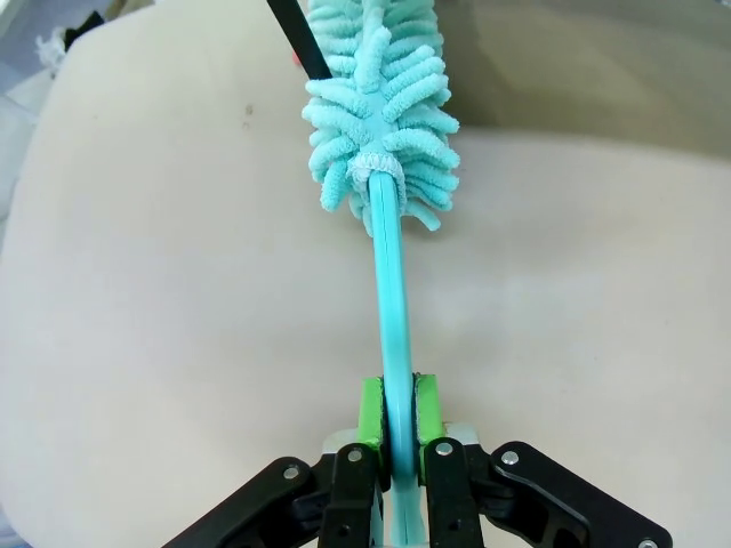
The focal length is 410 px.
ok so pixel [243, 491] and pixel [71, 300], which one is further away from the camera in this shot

In terms of distance to the camera, between pixel [243, 491] and pixel [71, 300] the larger belongs to pixel [71, 300].

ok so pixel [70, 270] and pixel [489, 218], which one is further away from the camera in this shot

In terms of distance to the camera, between pixel [70, 270] and pixel [489, 218] the larger belongs to pixel [70, 270].

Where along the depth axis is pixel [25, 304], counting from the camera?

The camera sees pixel [25, 304] at a depth of 29.8 cm.

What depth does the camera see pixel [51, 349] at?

Pixel [51, 349] is at a depth of 28.2 cm.

